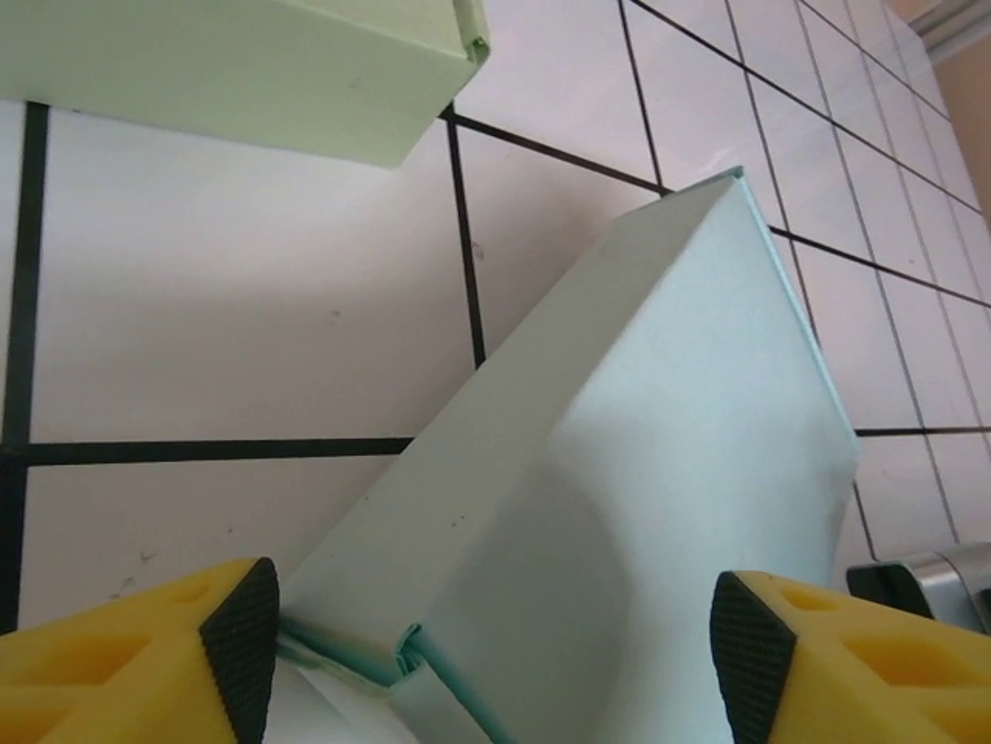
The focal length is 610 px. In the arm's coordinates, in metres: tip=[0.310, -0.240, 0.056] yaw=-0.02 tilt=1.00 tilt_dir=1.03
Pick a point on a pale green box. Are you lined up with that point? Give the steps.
Pale green box: at (342, 78)
Where the gripper would land if lowered straight down: (501, 598)
Gap right in the image ≈ -0.027 m
Gap up in the image ≈ 0.105 m
Image right, in the arm's axes = (cos(yaw), sin(yaw)) = (cos(-0.02), sin(-0.02)) = (1.000, -0.020)
Image up, in the arm's axes = (-sin(yaw), cos(yaw)) = (0.020, 1.000)
Move = gap right × image right + gap up × image up = -0.027 × (1.000, -0.020) + 0.105 × (0.020, 1.000) = (-0.025, 0.106) m
New position = tip + move = (0.310, -0.240) + (-0.025, 0.106) = (0.285, -0.134) m
Length of the move = √((-0.025)² + 0.106²) = 0.109 m
Lined up (within 0.02 m)? 0.109 ≥ 0.02, so no
